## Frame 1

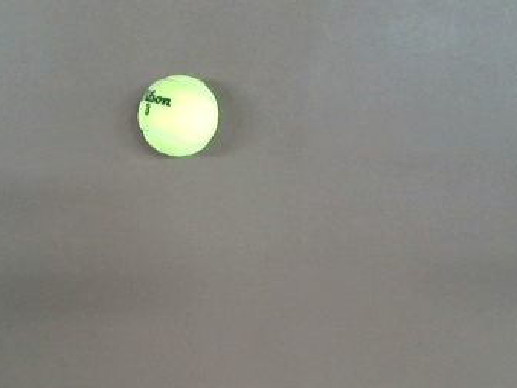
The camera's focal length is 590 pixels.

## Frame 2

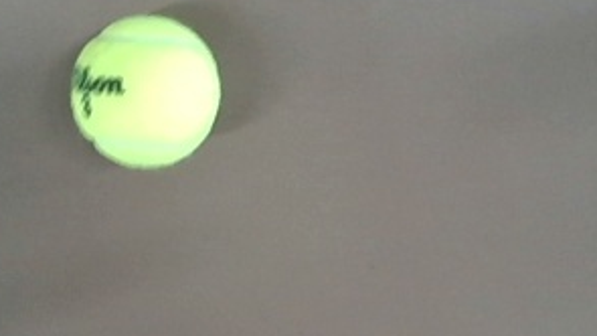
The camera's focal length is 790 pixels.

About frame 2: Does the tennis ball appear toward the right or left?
left
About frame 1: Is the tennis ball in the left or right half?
left
